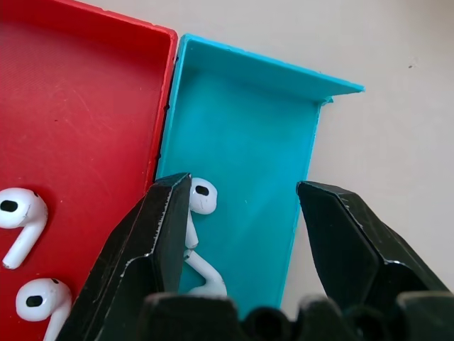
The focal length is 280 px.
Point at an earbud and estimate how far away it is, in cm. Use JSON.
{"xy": [200, 199], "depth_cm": 11.5}
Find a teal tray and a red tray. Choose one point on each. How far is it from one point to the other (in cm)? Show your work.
Teal tray: pixel (241, 107), depth ≈ 12.4 cm
Red tray: pixel (85, 92), depth ≈ 11.0 cm
Offset across the image ≈ 6.2 cm
Depth offset = 12.4 − 11.0 = 1.4 cm
Straight-line distance = √(offset across the image² + depth offset²) = √(6.2² + 1.4²) = 6.4 cm
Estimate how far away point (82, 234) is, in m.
0.112
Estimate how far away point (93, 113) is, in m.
0.110
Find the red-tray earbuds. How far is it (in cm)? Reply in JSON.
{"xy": [18, 212], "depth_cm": 9.8}
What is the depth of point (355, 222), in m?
0.070
